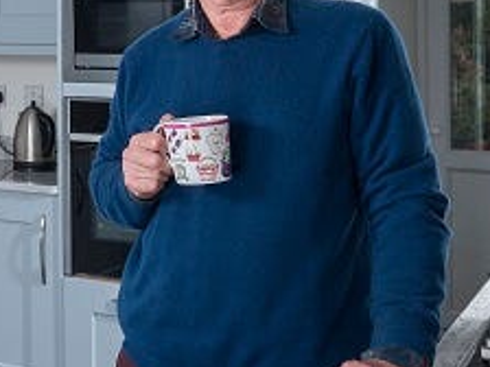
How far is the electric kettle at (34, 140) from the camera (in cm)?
351.6
